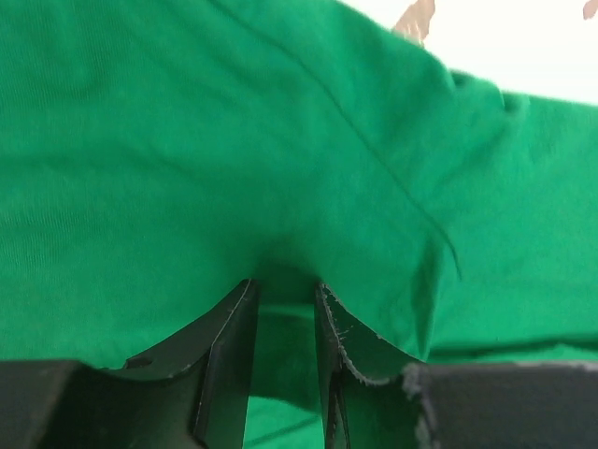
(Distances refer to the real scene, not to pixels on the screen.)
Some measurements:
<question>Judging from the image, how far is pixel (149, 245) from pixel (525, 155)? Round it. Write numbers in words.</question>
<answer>Six inches</answer>
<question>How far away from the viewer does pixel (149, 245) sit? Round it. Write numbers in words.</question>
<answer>Five inches</answer>
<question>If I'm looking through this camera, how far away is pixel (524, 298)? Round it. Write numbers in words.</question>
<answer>Seven inches</answer>
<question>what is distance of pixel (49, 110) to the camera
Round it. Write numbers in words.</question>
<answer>Four inches</answer>
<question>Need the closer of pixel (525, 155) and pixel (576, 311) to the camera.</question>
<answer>Pixel (525, 155)</answer>
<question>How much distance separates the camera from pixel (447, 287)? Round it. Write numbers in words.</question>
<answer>Six inches</answer>
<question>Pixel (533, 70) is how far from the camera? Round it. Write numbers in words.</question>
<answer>Six inches</answer>
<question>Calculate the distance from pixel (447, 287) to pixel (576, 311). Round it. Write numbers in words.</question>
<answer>Four inches</answer>
